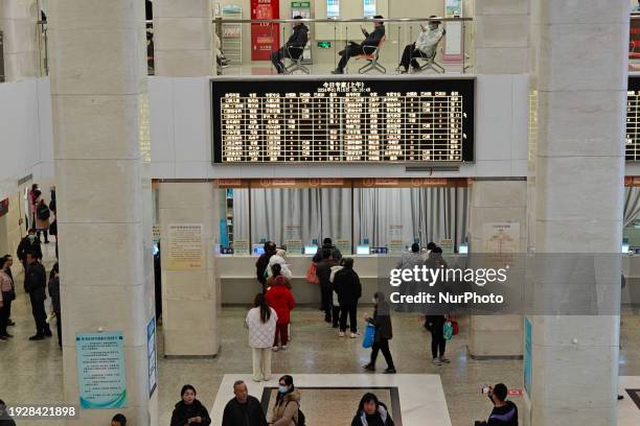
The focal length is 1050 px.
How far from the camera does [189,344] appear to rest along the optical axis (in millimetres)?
13906

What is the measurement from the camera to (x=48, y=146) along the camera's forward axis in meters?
12.2

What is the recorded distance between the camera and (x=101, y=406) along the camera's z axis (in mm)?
9461

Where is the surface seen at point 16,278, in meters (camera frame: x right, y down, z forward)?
(-5.53, 1.19, 19.06)

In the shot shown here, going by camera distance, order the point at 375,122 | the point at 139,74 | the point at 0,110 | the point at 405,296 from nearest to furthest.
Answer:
the point at 139,74 < the point at 0,110 < the point at 375,122 < the point at 405,296

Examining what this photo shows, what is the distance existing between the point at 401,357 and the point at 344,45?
4.22 meters

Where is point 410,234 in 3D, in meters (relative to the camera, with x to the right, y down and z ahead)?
(1.55, 0.37, 17.89)

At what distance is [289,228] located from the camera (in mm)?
17875

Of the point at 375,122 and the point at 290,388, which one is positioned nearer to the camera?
the point at 290,388

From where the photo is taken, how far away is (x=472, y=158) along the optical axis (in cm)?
1295

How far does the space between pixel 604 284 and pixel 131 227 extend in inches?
166

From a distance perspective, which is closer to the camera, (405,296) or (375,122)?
(375,122)

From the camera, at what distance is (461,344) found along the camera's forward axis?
1470 centimetres

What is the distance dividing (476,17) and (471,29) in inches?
12.7

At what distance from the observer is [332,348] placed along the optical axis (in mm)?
14469

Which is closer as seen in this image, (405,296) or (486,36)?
(486,36)

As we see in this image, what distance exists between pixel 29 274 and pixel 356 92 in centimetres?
550

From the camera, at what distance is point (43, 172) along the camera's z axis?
39.9 feet

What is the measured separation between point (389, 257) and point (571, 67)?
866 cm

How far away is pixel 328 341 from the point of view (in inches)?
583

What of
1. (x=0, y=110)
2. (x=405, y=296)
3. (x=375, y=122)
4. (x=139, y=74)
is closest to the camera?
(x=139, y=74)

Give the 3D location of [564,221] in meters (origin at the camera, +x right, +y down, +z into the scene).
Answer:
(2.14, 0.08, 9.18)

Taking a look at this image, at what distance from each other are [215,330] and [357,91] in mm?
3739
